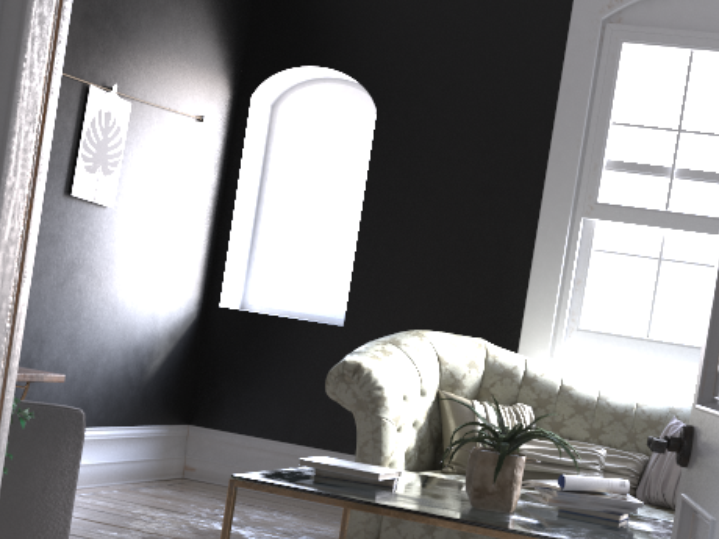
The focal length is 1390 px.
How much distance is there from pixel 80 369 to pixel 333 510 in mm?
1709

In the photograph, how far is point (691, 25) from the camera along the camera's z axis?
303 inches

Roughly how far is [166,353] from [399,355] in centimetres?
196

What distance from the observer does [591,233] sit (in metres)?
7.83

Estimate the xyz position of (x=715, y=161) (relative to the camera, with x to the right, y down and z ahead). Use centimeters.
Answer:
(197, -60, 759)

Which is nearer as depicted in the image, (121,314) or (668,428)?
(668,428)

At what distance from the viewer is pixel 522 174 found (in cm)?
807

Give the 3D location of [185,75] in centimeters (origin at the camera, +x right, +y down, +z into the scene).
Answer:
(-98, -109, 815)

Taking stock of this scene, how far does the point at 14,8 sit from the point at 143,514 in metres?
5.47

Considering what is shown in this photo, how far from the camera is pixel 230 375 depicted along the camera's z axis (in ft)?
28.3

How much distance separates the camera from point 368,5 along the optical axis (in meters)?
8.51

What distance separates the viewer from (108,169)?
7503 mm

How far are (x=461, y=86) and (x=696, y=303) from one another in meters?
1.90

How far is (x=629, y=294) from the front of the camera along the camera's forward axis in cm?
775

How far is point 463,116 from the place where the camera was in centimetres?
823

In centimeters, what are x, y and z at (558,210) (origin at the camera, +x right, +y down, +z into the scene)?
(113, -34, 783)

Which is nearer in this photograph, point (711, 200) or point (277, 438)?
point (711, 200)

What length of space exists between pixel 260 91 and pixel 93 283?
1893mm

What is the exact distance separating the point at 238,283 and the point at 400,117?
1.51 m

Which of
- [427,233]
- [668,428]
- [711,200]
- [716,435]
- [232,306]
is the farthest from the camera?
[232,306]

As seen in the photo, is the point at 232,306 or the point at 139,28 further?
the point at 232,306

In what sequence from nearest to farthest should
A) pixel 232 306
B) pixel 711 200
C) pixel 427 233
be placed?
1. pixel 711 200
2. pixel 427 233
3. pixel 232 306

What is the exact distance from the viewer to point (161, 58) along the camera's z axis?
7.90 meters
